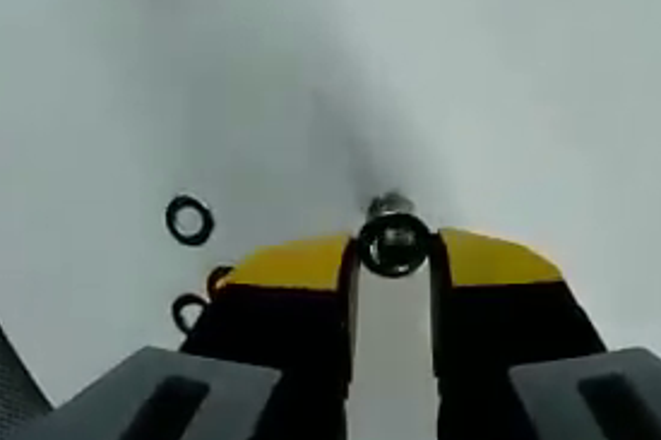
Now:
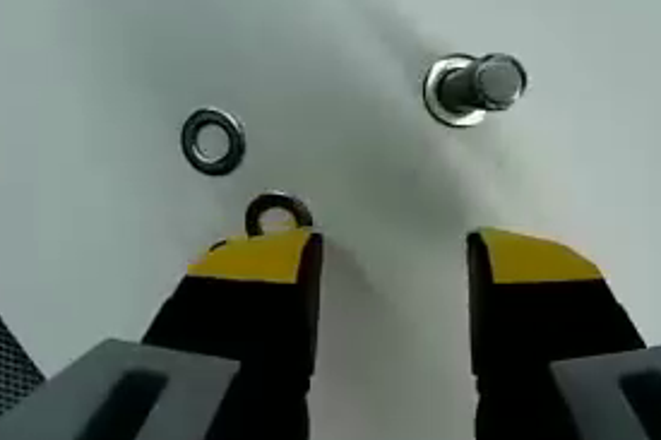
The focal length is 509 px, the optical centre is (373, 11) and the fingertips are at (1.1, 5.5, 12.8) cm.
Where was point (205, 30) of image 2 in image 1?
[195, 132]
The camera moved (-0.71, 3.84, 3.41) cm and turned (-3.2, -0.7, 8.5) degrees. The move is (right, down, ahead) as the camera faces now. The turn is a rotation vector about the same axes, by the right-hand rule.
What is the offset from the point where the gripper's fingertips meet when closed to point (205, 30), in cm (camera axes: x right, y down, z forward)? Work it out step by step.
Same point in image 1: (195, 132)
Lens distortion: too large to triangulate
Estimated depth ≈ 14.3 cm
Right of the camera ≈ -4.9 cm
Down from the camera ≈ 0.5 cm
From the fingertips = (right, down, depth) - fingertips = (-4.9, 0.5, 14.3) - (1.1, 5.5, 12.8) = (-6.0, -5.0, 1.5) cm
Between the fingers? no
